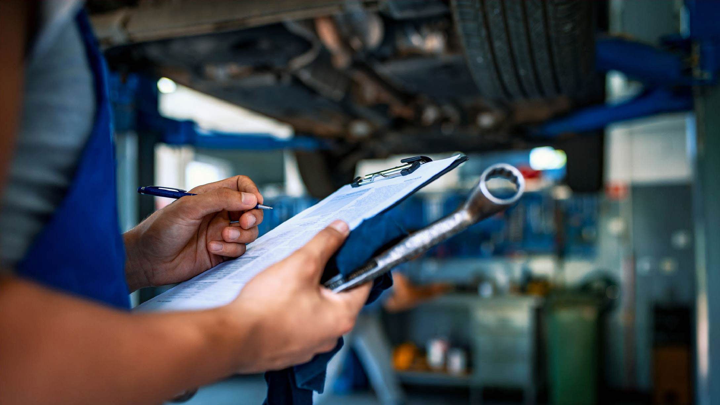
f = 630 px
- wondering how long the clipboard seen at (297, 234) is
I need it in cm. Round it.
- Estimated 31 centimetres.
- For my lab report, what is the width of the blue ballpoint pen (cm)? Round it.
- It's about 1 centimetre across.
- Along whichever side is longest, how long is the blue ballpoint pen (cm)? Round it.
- It measures roughly 14 centimetres.
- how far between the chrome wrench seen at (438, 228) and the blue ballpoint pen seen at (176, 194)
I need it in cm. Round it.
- Close to 30 centimetres.
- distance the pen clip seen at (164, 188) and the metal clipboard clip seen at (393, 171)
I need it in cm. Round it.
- The distance is about 24 centimetres.
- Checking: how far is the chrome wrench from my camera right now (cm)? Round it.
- Estimated at 49 centimetres.
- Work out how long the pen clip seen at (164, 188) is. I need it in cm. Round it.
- About 5 centimetres.
